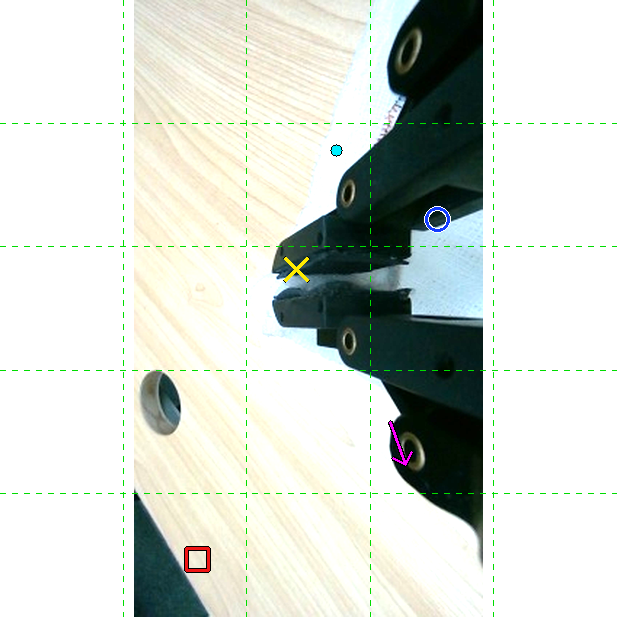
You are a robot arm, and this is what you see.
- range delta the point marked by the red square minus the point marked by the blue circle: 5.9 inches
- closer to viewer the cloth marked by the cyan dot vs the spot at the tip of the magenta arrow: The spot at the tip of the magenta arrow
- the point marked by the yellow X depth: 3.9 inches
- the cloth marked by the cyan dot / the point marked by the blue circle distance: 4.0 inches
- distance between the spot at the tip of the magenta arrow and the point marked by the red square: 9.6 inches
